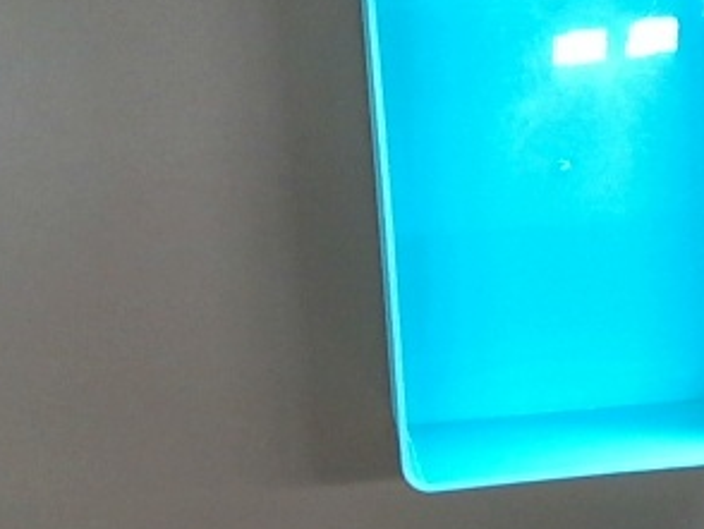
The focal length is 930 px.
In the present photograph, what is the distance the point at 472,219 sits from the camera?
0.578m

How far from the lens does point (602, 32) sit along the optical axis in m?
0.577

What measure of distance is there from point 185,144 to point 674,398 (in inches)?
13.39

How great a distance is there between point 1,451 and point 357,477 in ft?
0.745

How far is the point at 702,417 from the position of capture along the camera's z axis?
55.8 centimetres

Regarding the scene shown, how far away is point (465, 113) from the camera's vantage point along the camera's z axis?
0.573 metres

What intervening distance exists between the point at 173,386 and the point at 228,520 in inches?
3.68

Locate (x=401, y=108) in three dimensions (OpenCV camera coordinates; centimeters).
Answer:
(2.8, -9.2, 57.0)

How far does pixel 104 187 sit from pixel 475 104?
22.9 centimetres

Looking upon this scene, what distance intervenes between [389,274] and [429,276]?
3.71 inches

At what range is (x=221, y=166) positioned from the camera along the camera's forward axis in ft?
1.847

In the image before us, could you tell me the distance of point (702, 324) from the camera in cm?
59.3

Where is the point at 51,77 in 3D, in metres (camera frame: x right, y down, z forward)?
(-0.181, -0.113, 0.550)

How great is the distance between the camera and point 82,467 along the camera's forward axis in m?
0.566

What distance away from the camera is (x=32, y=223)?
21.82 inches

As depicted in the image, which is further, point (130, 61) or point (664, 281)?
point (664, 281)

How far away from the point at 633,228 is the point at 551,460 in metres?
0.162

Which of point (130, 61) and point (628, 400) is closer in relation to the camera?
point (130, 61)

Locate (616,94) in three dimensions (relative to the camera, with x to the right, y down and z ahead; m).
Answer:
(0.155, -0.100, 0.580)

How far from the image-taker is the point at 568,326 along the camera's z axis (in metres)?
0.587
